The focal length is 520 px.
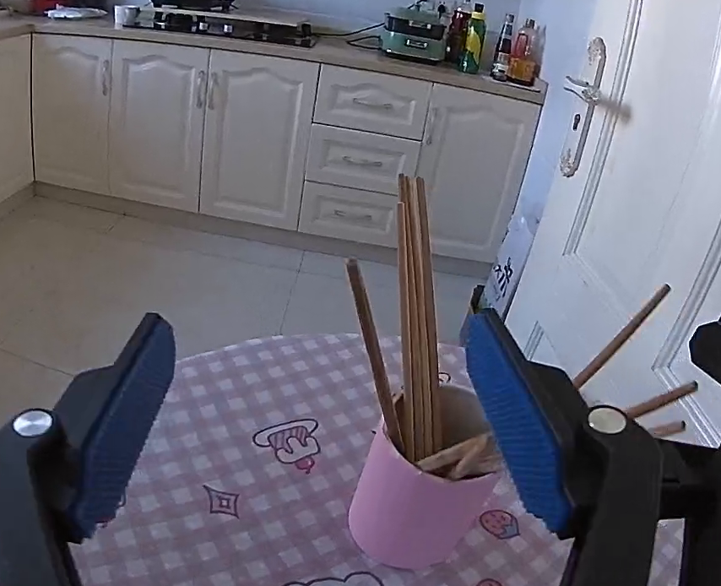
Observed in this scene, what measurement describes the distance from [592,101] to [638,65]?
0.381ft

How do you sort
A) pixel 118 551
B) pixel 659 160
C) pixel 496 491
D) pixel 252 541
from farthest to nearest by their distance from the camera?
pixel 659 160 > pixel 496 491 > pixel 252 541 > pixel 118 551

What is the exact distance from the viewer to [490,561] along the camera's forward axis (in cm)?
32.6

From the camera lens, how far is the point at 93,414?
81 mm

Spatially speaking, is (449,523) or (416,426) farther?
(416,426)

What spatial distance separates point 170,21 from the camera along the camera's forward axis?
5.607 ft

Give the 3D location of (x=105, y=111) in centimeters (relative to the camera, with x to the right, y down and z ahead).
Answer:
(-98.8, -67.1, 175.0)

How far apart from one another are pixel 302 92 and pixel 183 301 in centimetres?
82.2

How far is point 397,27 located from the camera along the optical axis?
1708 mm

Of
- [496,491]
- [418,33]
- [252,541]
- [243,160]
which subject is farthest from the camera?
[243,160]

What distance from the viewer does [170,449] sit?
1.184 ft

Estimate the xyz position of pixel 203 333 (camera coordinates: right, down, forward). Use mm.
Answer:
(-463, 133, 1516)

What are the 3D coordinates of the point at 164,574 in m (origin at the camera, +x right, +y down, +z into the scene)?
(-0.114, 0.183, 0.275)

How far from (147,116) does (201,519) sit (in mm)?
1794

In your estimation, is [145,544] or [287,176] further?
[287,176]

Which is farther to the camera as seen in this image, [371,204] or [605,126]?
[371,204]

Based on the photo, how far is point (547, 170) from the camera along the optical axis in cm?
162.6

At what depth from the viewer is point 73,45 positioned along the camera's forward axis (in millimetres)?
1604

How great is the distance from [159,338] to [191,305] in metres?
1.587

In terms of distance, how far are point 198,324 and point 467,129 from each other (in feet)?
3.683

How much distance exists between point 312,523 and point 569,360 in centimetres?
63.0

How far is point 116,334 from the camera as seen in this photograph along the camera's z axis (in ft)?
4.661

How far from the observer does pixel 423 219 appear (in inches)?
12.41
